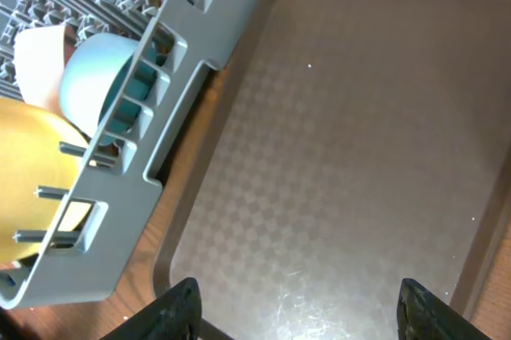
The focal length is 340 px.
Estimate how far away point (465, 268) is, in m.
0.262
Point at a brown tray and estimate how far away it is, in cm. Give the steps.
Pixel: (386, 97)
Opposite edges: (219, 112), (505, 219)
Apparent size = sqrt((505 - 219)^2 + (219 - 112)^2) = 305 px
Real size: about 29.9 cm
Depth = focal length * real size / apparent size = 340 * 29.9 / 305 = 33.3 cm
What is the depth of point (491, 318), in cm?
25.1
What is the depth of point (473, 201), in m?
0.268
